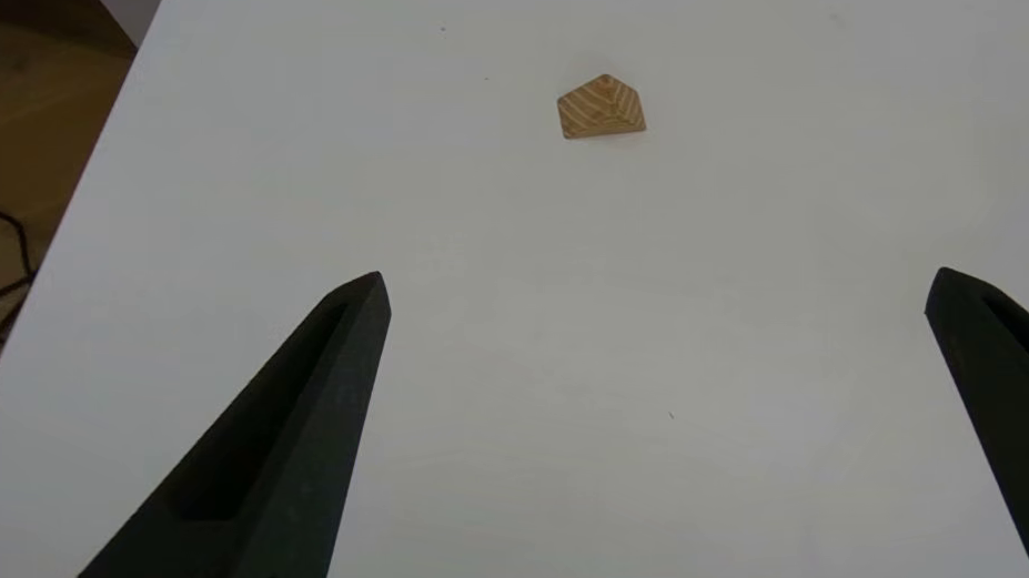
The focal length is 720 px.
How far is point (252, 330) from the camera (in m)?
0.343
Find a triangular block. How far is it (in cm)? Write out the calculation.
Pixel: (601, 108)
Edge pixels: (558, 111), (640, 100)
Size in the image = √((640 − 558)² + (111 − 100)²) = 83 px
Physical size ≈ 4.7 cm
Depth = focal length × physical size ÷ size in the image = 720 × 4.7 ÷ 83 = 40.8 cm
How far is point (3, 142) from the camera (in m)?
1.009
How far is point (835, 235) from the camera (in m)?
0.422
